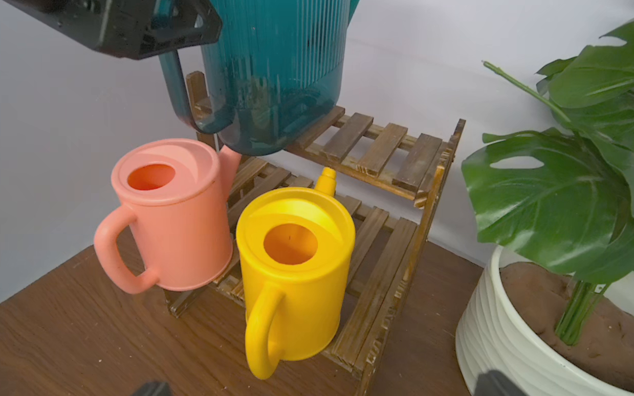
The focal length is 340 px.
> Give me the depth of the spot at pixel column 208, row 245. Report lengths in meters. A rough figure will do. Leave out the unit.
0.35
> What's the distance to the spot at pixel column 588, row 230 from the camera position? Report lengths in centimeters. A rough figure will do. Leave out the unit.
23
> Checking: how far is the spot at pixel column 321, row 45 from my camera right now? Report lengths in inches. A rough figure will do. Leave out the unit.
13
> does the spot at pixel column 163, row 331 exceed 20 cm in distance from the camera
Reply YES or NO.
YES.
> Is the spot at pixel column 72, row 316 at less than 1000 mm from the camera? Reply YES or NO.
YES.
